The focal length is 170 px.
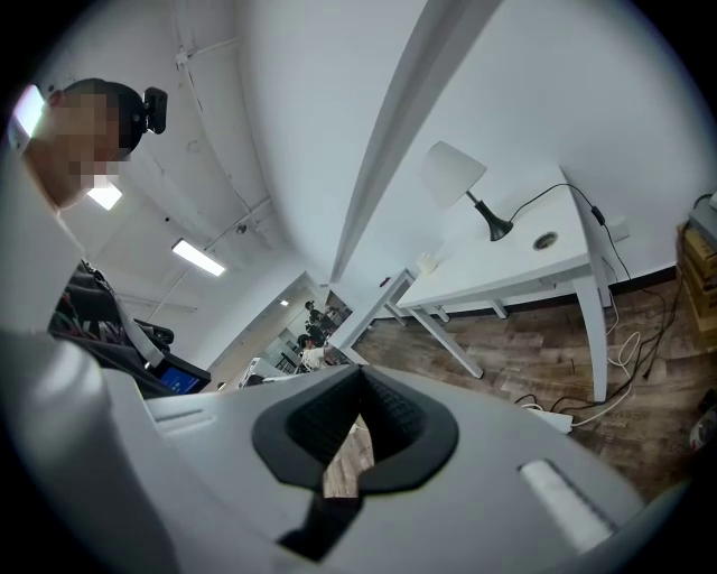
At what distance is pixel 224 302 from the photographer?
3121 mm

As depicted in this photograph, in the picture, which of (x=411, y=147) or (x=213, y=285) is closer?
(x=411, y=147)

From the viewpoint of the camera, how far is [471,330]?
1246 mm

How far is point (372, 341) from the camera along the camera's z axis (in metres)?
3.00

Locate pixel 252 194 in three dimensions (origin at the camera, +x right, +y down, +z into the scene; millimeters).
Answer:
(-1653, -1320, 2130)

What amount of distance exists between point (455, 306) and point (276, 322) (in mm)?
4219

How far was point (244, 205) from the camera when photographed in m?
2.08

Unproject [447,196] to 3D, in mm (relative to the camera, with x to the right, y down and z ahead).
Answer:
(260, -258, 451)

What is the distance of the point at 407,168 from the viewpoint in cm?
86.8

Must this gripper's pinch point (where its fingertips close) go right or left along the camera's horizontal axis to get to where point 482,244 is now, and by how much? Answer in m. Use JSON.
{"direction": "right", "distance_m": 0.447}

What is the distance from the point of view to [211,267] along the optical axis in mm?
2119

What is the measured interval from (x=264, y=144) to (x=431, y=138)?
1.77 m

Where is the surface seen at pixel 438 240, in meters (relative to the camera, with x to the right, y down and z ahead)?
(0.533, -0.287, 1.099)

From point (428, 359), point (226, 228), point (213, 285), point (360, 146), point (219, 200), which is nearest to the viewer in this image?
point (360, 146)

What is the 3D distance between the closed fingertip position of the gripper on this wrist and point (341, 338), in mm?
1412

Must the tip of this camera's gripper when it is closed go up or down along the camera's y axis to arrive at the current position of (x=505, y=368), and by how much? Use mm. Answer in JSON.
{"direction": "down", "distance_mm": 451}

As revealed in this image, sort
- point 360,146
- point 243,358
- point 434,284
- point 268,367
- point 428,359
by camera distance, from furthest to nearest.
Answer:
point 243,358 → point 428,359 → point 360,146 → point 434,284 → point 268,367

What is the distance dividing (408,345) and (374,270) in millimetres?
1008

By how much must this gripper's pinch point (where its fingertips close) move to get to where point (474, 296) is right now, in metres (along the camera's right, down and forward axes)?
(0.334, -0.010, 0.331)

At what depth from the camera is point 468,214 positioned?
0.81 meters

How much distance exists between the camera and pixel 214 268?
2.19 meters

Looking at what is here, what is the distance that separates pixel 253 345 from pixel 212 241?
2.92m

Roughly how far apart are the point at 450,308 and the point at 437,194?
1.33 m

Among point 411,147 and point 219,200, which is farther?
point 219,200

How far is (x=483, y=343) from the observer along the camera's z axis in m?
1.03

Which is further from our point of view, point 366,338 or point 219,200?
point 366,338

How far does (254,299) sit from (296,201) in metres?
2.55
